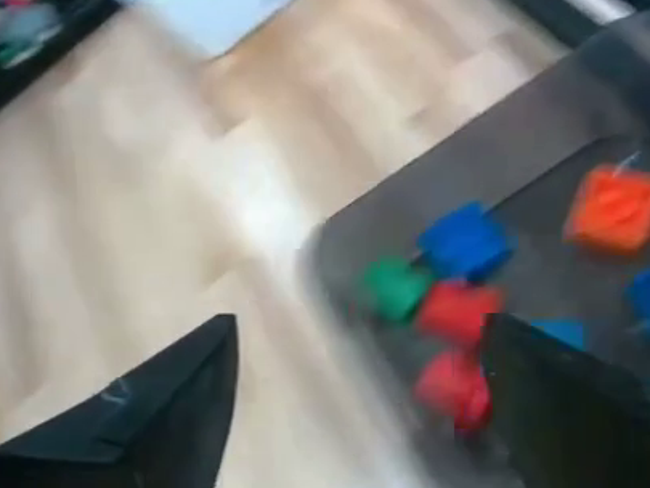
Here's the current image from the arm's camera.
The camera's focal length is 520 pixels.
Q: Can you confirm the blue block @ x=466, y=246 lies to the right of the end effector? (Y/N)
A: Y
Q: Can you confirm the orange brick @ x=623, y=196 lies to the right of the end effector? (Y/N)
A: Y
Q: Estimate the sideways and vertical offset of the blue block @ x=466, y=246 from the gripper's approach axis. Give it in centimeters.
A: right by 6.3 centimeters, down by 3.6 centimeters
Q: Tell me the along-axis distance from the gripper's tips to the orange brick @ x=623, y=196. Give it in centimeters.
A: 14.8 centimeters
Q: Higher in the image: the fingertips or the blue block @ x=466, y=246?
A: the blue block @ x=466, y=246
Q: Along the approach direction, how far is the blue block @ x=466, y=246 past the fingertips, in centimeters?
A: 15.9 centimeters
